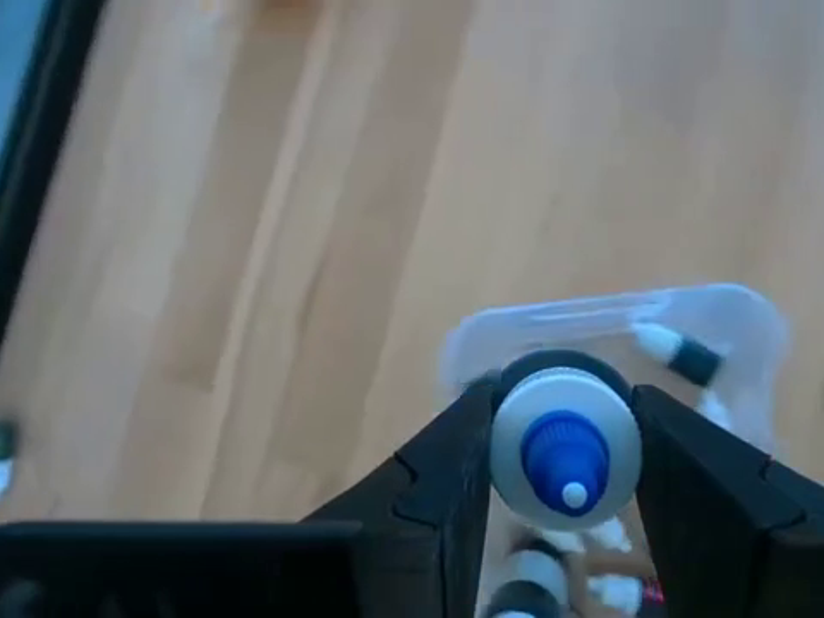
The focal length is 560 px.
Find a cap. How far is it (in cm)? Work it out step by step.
Pixel: (565, 421)
Edge pixels: (531, 426), (601, 496)
Size in the image = sqrt((601 - 531)^2 + (496 - 426)^2) = 99 px
True size ≈ 1.5 cm
Depth = focal length * true size / size in the image = 560 * 1.5 / 99 = 8.5 cm
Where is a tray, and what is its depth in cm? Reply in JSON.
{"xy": [745, 321], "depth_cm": 29.5}
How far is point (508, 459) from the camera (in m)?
0.092
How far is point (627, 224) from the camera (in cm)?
30.6
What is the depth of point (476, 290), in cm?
31.4
